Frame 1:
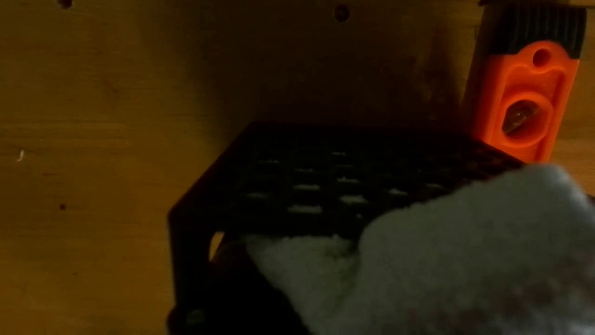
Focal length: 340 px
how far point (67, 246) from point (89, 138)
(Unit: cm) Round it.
9
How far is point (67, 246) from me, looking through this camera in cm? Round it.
25
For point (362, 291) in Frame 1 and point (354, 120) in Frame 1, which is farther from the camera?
point (354, 120) in Frame 1
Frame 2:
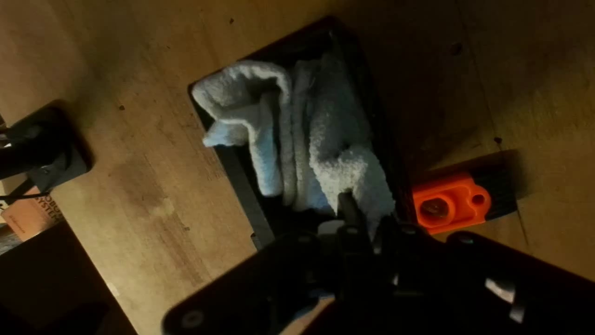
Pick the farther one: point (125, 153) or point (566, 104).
point (125, 153)
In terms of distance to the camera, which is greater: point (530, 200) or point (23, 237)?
point (23, 237)
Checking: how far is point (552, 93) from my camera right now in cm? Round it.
25
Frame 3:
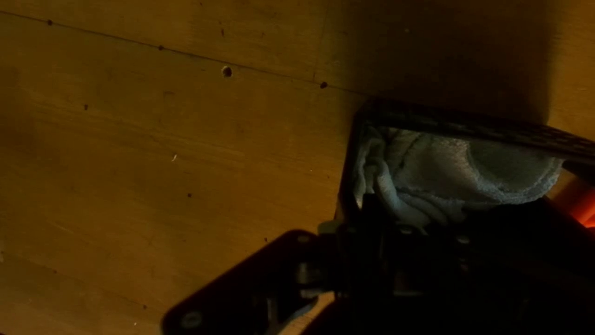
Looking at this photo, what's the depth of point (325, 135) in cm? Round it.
30
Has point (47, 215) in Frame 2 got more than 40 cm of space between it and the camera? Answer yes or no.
Yes.
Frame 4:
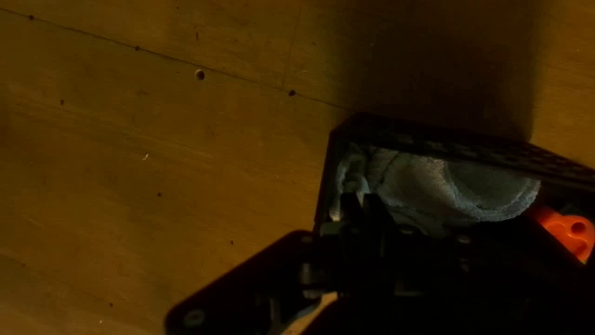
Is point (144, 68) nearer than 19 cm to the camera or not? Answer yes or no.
No.
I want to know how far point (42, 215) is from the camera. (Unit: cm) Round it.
42
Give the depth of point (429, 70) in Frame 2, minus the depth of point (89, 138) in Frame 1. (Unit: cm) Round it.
4
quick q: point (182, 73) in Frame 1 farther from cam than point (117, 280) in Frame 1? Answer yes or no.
No.
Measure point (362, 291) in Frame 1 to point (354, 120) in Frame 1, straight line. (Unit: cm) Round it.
15
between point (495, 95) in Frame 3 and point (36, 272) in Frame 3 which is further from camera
point (36, 272) in Frame 3
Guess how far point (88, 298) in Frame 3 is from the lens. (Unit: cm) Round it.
45
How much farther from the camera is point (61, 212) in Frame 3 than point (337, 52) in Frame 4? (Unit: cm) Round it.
14
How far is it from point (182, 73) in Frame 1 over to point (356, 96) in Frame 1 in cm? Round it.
11
